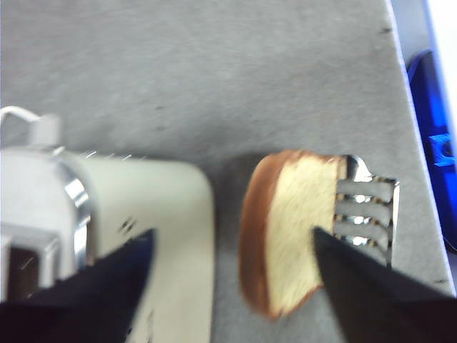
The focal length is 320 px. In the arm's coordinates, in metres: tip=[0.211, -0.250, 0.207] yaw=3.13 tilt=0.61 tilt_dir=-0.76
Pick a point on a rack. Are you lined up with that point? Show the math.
Rack: at (367, 207)
Where the gripper would land, going straight down: (233, 237)
Offset right in the image ≈ 0.034 m
Offset up in the image ≈ 0.000 m
Image right, in the arm's axes = (cos(yaw), sin(yaw)) = (cos(3.13), sin(3.13)) = (-1.000, 0.012)
Image up, in the arm's axes = (-sin(yaw), cos(yaw)) = (-0.012, -1.000)
Move = offset right * image right + offset up * image up = 0.034 * (-1.000, 0.012) + 0.000 * (-0.012, -1.000) = (-0.034, 0.000) m
Target = tip + move = (0.211, -0.250) + (-0.034, 0.000) = (0.177, -0.250) m
Distance to move = sqrt((-0.034)^2 + 0.000^2) = 0.034 m
Lined up (within 0.02 m)? 0.034 >= 0.02, so no
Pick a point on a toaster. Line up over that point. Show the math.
Toaster: at (158, 215)
Where the gripper would land, going straight down: (233, 237)
Offset right in the image ≈ -0.103 m
Offset up in the image ≈ -0.001 m
Image right, in the arm's axes = (cos(yaw), sin(yaw)) = (cos(3.13), sin(3.13)) = (-1.000, 0.012)
Image up, in the arm's axes = (-sin(yaw), cos(yaw)) = (-0.012, -1.000)
Move = offset right * image right + offset up * image up = -0.103 * (-1.000, 0.012) + (-0.001) * (-0.012, -1.000) = (0.103, 0.000) m
Target = tip + move = (0.211, -0.250) + (0.103, 0.000) = (0.314, -0.250) m
Distance to move = sqrt(0.103^2 + 0.000^2) = 0.103 m
Already lined up (within 0.02 m)? 0.103 >= 0.02, so no
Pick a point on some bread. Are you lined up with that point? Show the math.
Bread: at (292, 236)
Where the gripper would land, going straight down: (233, 237)
Offset right in the image ≈ -0.004 m
Offset up in the image ≈ -0.013 m
Image right, in the arm's axes = (cos(yaw), sin(yaw)) = (cos(3.13), sin(3.13)) = (-1.000, 0.012)
Image up, in the arm's axes = (-sin(yaw), cos(yaw)) = (-0.012, -1.000)
Move = offset right * image right + offset up * image up = -0.004 * (-1.000, 0.012) + (-0.013) * (-0.012, -1.000) = (0.004, 0.013) m
Target = tip + move = (0.211, -0.250) + (0.004, 0.013) = (0.215, -0.237) m
Distance to move = sqrt(0.004^2 + 0.013^2) = 0.014 m
Lined up (within 0.02 m)? 0.014 < 0.02, so yes
